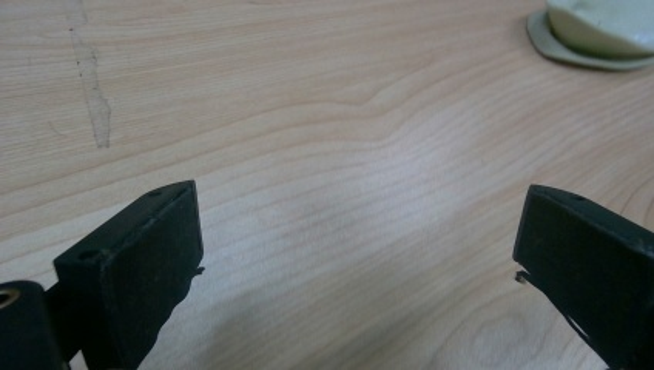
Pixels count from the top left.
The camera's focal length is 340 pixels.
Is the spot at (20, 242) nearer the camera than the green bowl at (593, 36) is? Yep.
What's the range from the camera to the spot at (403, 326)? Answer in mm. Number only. 115
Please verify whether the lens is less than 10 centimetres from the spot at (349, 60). Nope.
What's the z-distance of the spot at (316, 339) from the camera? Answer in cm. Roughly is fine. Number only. 11
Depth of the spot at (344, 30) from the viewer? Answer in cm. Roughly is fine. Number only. 21
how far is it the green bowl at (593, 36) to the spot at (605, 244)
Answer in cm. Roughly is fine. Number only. 20
